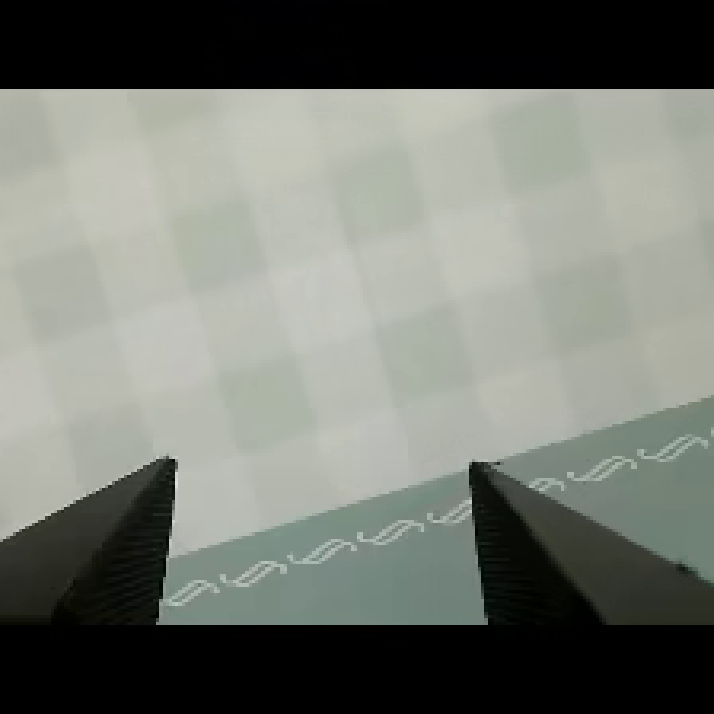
| range the surface at (298, 546) to the surface at (301, 342) | 10 centimetres |
| spatial distance the surface at (527, 473) to the surface at (87, 227) | 24 centimetres |
| depth to the surface at (301, 342) | 36 centimetres |
| the surface at (87, 227) distance from lens | 36 centimetres |
| distance the surface at (145, 266) to the surface at (157, 447) | 9 centimetres |
| the surface at (145, 266) distance from lens | 36 centimetres |
| the surface at (298, 546) depth value | 37 centimetres |
